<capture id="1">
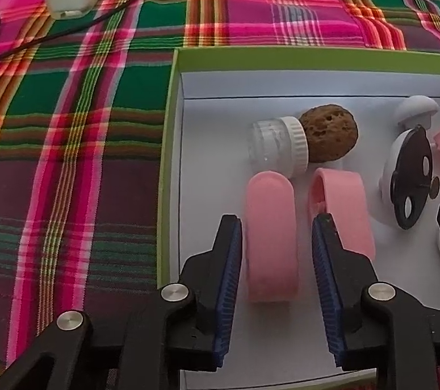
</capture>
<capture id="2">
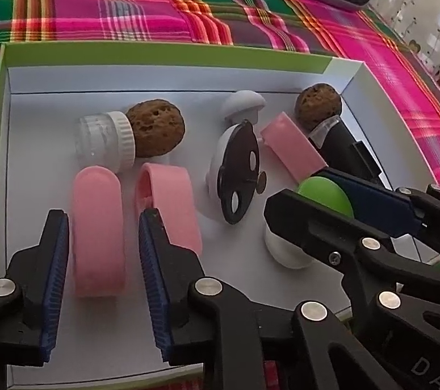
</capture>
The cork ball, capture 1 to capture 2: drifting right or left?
left
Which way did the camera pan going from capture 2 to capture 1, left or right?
left
